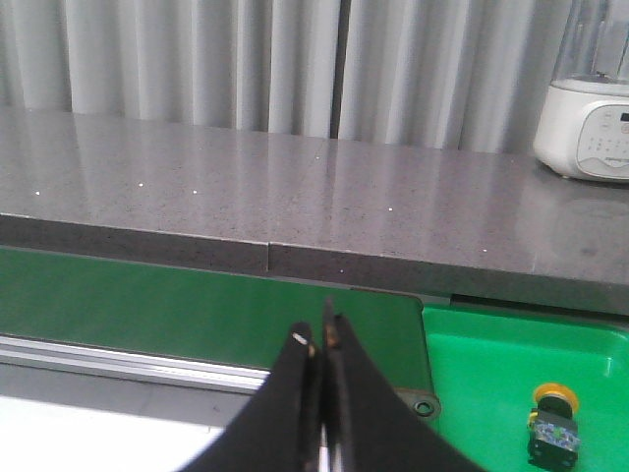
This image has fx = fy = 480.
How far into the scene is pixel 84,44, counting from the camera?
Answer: 1.174 m
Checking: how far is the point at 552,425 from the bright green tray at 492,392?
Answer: 0.084 m
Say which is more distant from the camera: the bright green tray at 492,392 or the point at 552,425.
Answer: the bright green tray
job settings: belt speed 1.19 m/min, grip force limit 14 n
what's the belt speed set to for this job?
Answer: the belt speed is set to 1.19 m/min.
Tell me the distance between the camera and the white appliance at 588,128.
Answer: 0.863 m
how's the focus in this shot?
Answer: mostly sharp, but blurry up close at the bottom
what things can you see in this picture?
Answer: there's a speckled grey counter, a dark green belt-like surface, a bright green area with a small dark and yellow item on it, a white appliance and a dark blurry gripper.
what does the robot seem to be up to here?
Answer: it looks like it's handling or sorting small items around the work surface, though nothing is clearly being gripped.
